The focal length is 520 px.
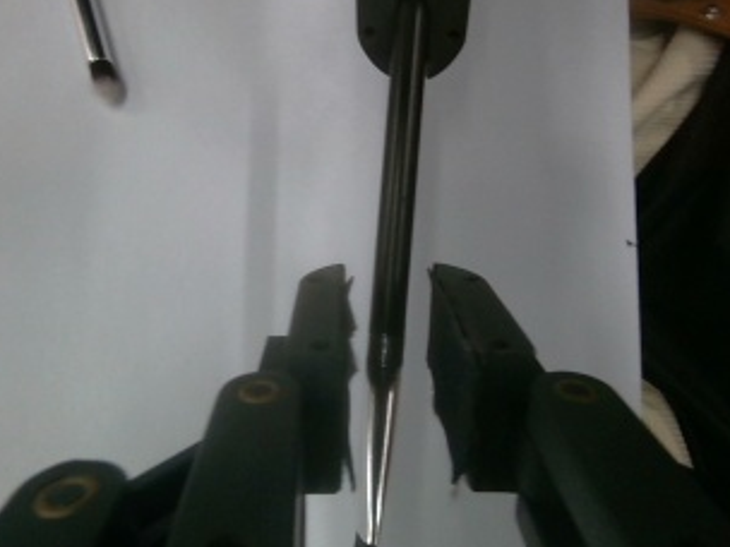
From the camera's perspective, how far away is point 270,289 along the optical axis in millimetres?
158

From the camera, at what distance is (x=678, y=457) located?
0.786 ft

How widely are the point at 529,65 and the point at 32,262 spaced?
174 millimetres

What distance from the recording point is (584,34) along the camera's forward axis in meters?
0.186

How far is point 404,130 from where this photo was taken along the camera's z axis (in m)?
0.092

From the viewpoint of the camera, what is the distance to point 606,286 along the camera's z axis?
16.8 centimetres

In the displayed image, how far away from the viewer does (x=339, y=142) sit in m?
0.170

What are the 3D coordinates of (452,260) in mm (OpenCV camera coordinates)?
(27, -4, 165)

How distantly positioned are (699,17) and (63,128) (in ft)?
0.875

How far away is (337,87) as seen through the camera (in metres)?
0.174

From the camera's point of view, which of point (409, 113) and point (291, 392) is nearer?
point (291, 392)

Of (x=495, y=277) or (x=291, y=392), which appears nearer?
(x=291, y=392)

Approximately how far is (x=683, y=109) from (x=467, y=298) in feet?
0.717

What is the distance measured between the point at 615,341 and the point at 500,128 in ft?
0.255

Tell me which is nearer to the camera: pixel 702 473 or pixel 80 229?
pixel 80 229

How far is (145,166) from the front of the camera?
0.531ft

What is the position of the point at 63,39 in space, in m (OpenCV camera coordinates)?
(-0.100, -0.078, 0.168)

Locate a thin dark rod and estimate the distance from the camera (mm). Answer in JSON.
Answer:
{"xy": [395, 229], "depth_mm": 93}
